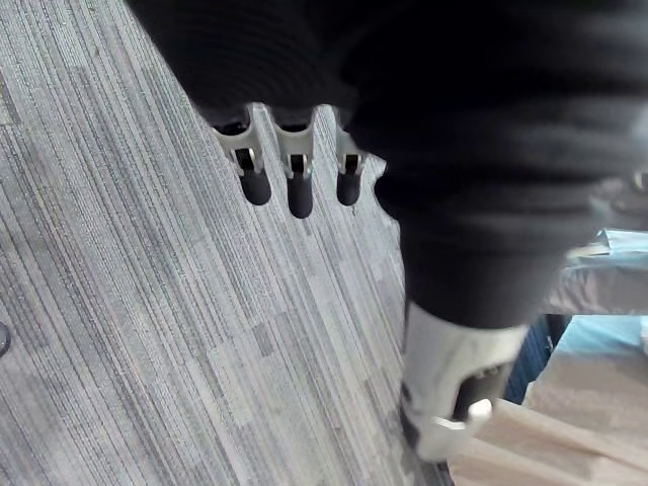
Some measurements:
[request] What's the camera depth reading for point 195,198?
A. 64.4 cm
B. 42.6 cm
[reply] A
[request] Need depth of point 375,386 from the camera.
A. 90.4 cm
B. 50.1 cm
C. 27.8 cm
D. 163.0 cm
[reply] A
[request] Estimate the distance from the camera to point 49,41.
A. 27.4 cm
B. 51.8 cm
C. 97.8 cm
[reply] B
[request] Is the separation between point 424,297 and the camera under 3 cm?
A. Yes
B. No
[reply] B
[request] Report the point-to-point distance between point 375,386 and point 49,41.
A. 104.7 cm
B. 216.0 cm
[reply] A
[request] Camera distance of point 315,63?
A. 13.3 cm
B. 28.7 cm
C. 62.3 cm
D. 6.1 cm
[reply] D
[request] Tell me how far into the scene point 406,344 sits, measured from the camera.
A. 4.3 cm
B. 14.4 cm
C. 26.3 cm
D. 7.8 cm
[reply] D
[request] Please tell me the depth of point 39,71 as seen from the camera.
A. 146.6 cm
B. 50.4 cm
C. 85.9 cm
[reply] B
